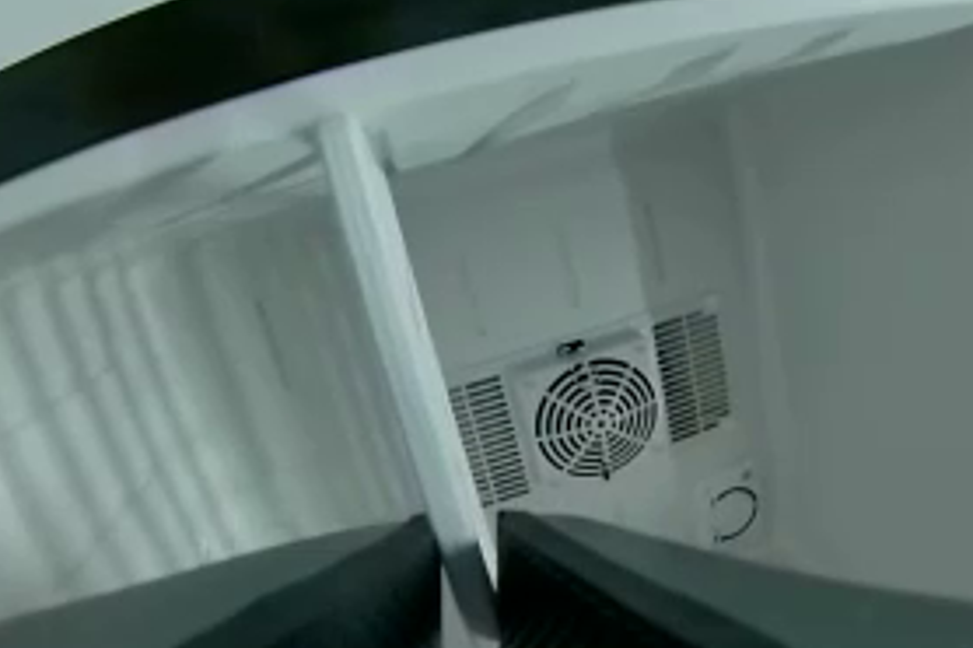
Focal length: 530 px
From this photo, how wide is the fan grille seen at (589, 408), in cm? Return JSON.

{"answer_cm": 8.4}

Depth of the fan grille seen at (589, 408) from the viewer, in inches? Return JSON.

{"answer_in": 12.9}

